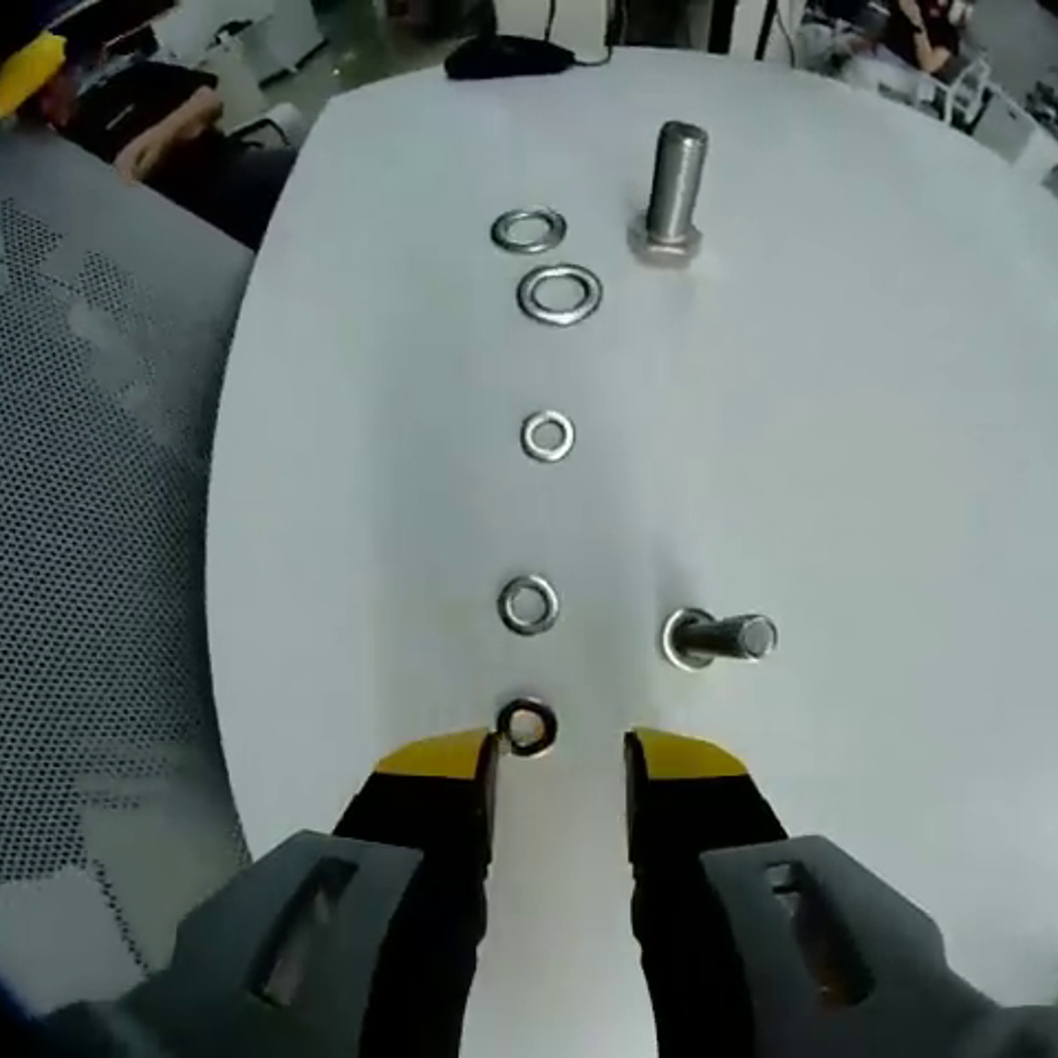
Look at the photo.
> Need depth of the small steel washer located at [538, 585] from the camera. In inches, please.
Seen from the camera, the small steel washer located at [538, 585] lies at a depth of 5.9 in.
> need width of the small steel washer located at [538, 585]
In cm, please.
The small steel washer located at [538, 585] measures 1.9 cm across.
